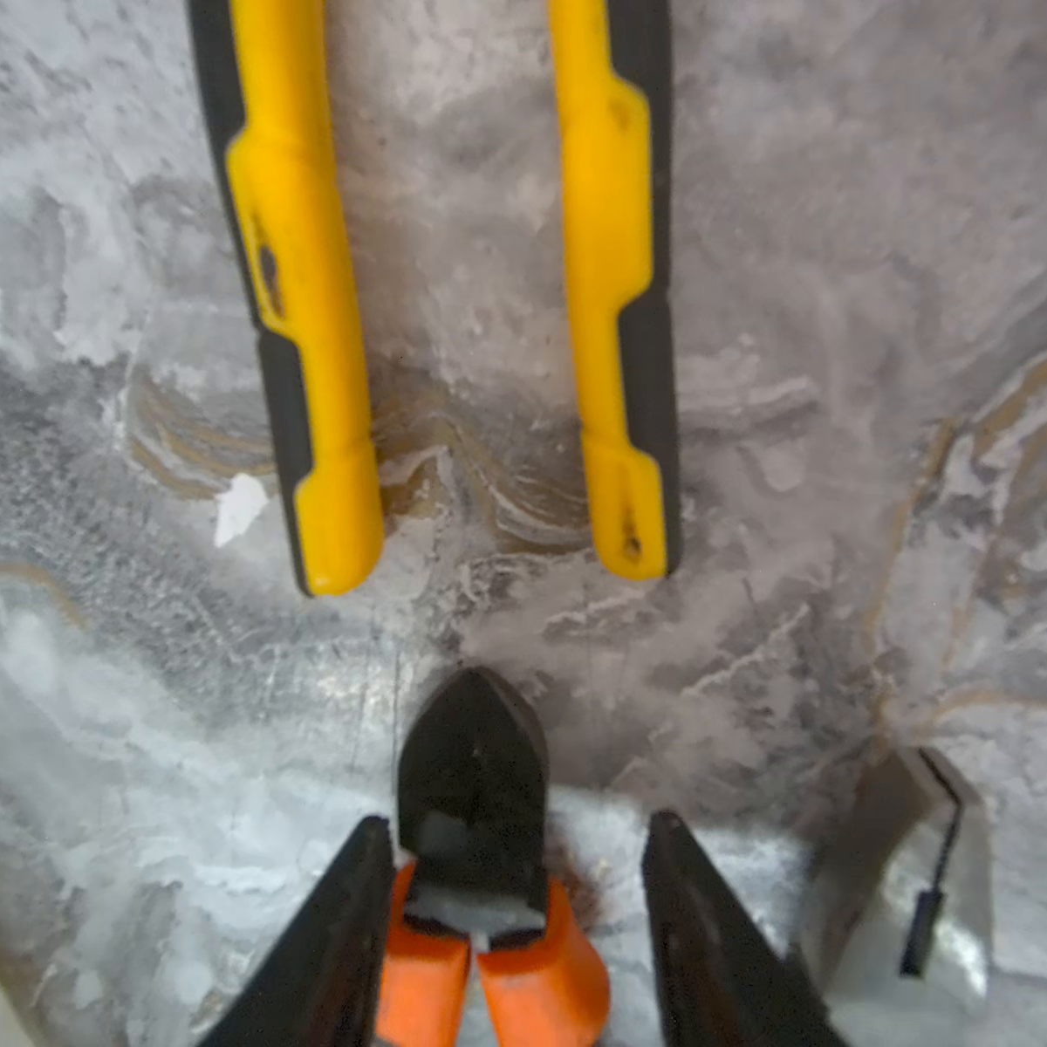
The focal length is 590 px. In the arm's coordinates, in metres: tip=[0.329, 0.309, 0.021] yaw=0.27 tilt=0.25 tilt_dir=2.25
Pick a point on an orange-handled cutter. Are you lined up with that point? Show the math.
Orange-handled cutter: at (472, 769)
Going straight down, the gripper lands at: (529, 851)
Offset right in the image: about -0.009 m
Offset up in the image: about 0.016 m
Image right, in the arm's axes = (cos(yaw), sin(yaw)) = (cos(0.27), sin(0.27)) = (0.964, 0.267)
Image up, in the arm's axes = (-sin(yaw), cos(yaw)) = (-0.267, 0.964)
Move = offset right * image right + offset up * image up = -0.009 * (0.964, 0.267) + 0.016 * (-0.267, 0.964) = (-0.013, 0.013) m
Target = tip + move = (0.329, 0.309) + (-0.013, 0.013) = (0.316, 0.322) m
Distance to move = sqrt((-0.013)^2 + 0.013^2) = 0.018 m
Lined up (within 0.02 m)? 0.018 < 0.02, so yes
